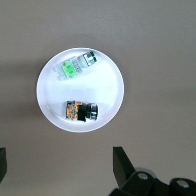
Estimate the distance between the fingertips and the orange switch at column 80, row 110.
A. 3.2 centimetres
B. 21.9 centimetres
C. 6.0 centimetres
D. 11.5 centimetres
B. 21.9 centimetres
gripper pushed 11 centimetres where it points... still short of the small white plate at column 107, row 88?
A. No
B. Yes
B. Yes
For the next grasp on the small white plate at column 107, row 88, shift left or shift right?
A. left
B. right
B. right
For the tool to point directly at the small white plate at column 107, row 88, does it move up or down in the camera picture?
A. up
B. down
A. up
